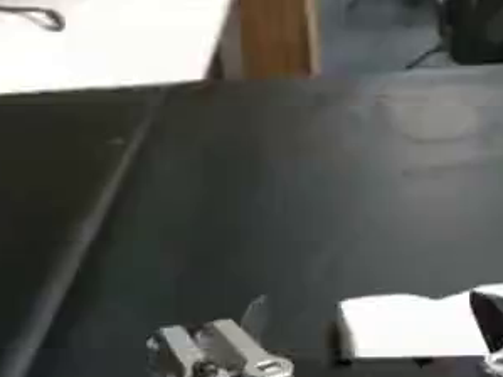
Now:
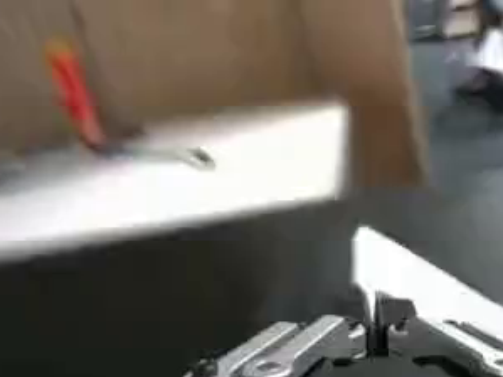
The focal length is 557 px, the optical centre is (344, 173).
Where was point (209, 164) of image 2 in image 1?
[60, 24]
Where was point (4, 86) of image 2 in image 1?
out of view
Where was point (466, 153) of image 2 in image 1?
[372, 46]
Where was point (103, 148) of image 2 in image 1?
out of view
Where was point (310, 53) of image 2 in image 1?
out of view
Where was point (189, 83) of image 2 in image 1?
out of view
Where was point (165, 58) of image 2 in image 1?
out of view
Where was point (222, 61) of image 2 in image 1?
out of view
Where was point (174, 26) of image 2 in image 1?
out of view
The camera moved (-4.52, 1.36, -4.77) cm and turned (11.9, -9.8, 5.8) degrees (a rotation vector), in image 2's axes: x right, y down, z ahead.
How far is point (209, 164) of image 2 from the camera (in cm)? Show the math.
Same point in image 1: (60, 24)
Lens distortion: small
Corrected for the turn = (60, 24) rotated by (-11.9, 9.8, -5.8) degrees = (171, 171)
Disparity in x = 171 − 209 = -38 px
Pixels from centre = 171 − 344 = -173 px
Depth = (focal length × move right − pixels from centre × move ahead) ÷ disparity = (557 × (-4.52) − (-173) × (-4.77)) ÷ (-38) = (-2517.64 − 825.21) ÷ (-38) = -3342.85 ÷ (-38) = 88.0 cm
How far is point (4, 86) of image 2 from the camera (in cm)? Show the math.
Same point in image 1: out of view, so can't triangulate
Depth by eye ≈ 144.3 cm
